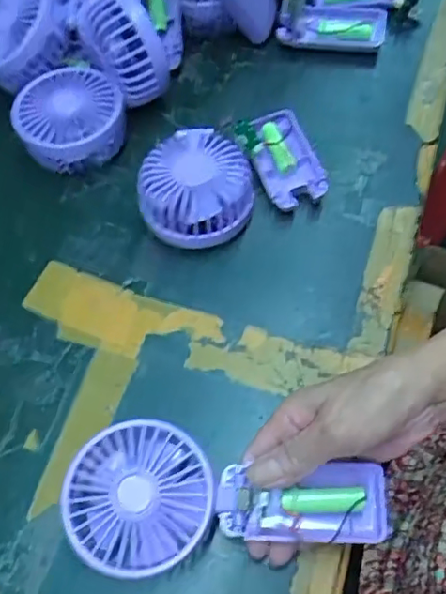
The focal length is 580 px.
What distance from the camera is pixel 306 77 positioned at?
0.553 metres

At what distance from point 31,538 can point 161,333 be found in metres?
0.162

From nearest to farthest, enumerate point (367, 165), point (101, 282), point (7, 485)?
point (7, 485)
point (101, 282)
point (367, 165)

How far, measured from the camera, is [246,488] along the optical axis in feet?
1.080

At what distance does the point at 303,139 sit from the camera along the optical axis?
49.2cm

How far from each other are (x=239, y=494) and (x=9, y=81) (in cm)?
39.9

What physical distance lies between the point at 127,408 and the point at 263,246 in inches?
6.80

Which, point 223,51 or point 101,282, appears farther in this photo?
point 223,51

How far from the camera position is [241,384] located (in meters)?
0.398

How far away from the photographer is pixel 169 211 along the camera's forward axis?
1.463ft

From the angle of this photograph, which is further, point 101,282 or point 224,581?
point 101,282

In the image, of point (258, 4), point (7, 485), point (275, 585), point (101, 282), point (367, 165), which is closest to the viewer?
point (275, 585)

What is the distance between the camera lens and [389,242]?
45.7 cm

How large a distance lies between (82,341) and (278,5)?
1.145 ft

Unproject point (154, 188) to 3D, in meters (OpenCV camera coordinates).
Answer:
(-0.051, -0.080, 0.440)

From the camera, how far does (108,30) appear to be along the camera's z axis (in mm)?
481

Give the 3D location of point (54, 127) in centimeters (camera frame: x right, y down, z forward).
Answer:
(-13.5, -13.5, 48.0)

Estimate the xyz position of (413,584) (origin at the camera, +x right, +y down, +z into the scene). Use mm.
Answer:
(126, 190, 371)

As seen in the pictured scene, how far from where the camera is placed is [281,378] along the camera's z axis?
399 millimetres

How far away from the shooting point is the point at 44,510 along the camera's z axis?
0.361 metres

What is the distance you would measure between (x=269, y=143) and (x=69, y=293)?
199 mm

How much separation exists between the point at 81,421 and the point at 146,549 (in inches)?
4.35

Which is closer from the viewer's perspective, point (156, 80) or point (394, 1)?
point (156, 80)
